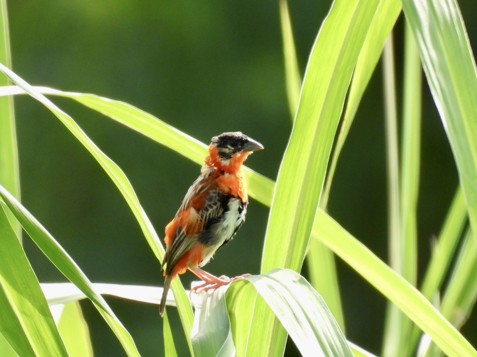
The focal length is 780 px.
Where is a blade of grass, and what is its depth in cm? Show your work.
Position in the image: (409, 157)
Edges: (409, 28), (409, 281)
Apparent span = 281 - 28 = 253 px
Actual span ≈ 16.6 cm
Distance = focal length · actual span / apparent span = 780 · 16.6 / 253 = 51.2 cm
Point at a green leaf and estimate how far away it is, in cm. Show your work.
Position in the image: (443, 252)
Edges: (410, 347), (459, 186)
Apparent span = √((459 - 410)² + (347 - 186)²) = 168 px
Actual span ≈ 10.9 cm
Distance = focal length · actual span / apparent span = 780 · 10.9 / 168 = 50.6 cm
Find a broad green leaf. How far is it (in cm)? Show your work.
Position in the image: (325, 277)
Edges: (312, 239), (343, 331)
Apparent span = √((343 - 312)² + (331 - 239)²) = 97 px
Actual span ≈ 6.5 cm
Distance = focal length · actual span / apparent span = 780 · 6.5 / 97 = 52.3 cm
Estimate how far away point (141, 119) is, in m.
0.44
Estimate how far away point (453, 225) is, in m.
0.50
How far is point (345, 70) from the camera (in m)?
0.39
